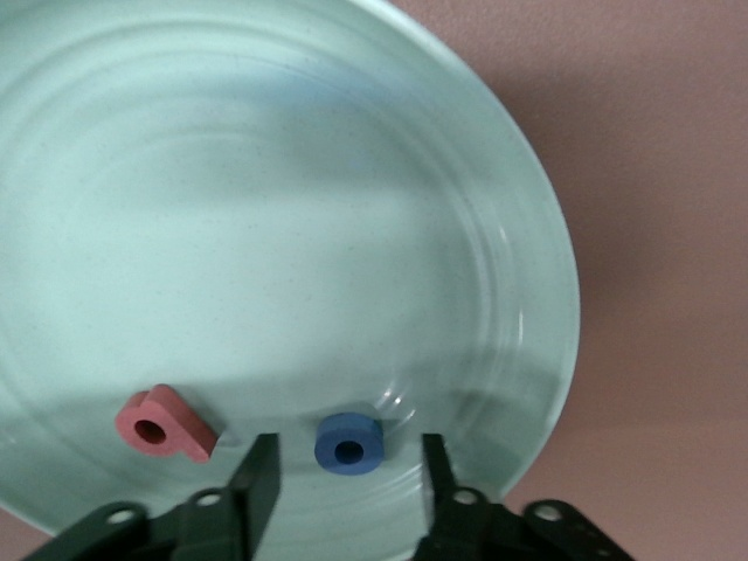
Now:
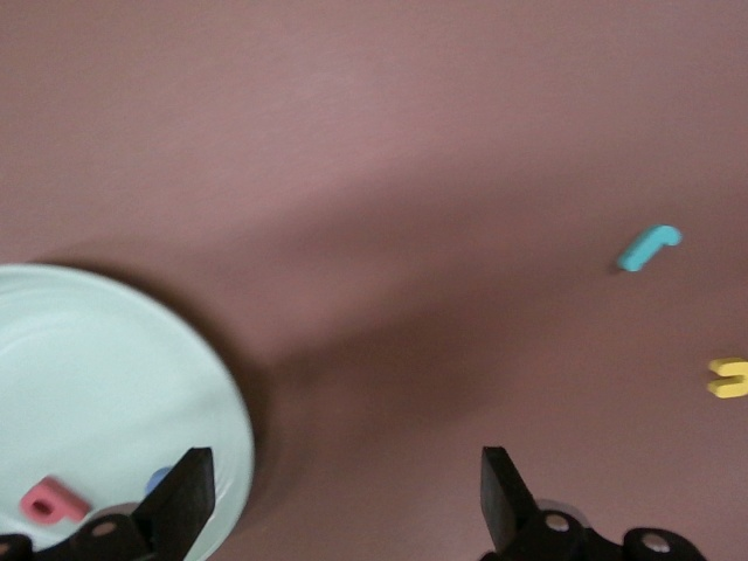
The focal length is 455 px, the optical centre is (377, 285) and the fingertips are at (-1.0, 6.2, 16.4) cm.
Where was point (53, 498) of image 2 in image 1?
[164, 423]
